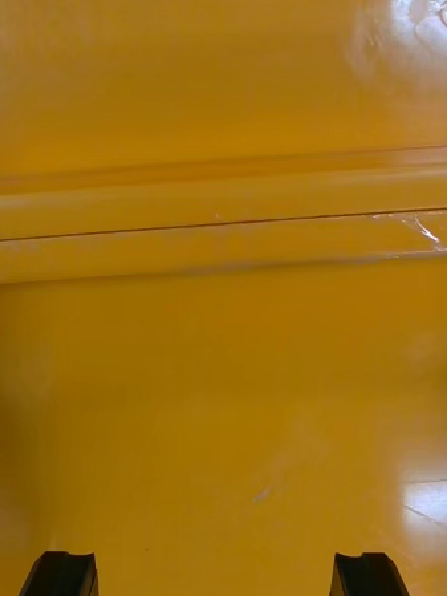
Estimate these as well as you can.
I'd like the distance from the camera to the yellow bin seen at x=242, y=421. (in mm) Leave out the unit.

272

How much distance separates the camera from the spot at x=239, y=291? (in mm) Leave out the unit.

254

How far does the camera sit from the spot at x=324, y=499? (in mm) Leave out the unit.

286

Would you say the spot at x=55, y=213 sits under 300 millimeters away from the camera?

yes

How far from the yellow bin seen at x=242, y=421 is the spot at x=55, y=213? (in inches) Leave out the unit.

5.8

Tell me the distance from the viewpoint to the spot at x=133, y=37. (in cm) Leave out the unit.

22.4

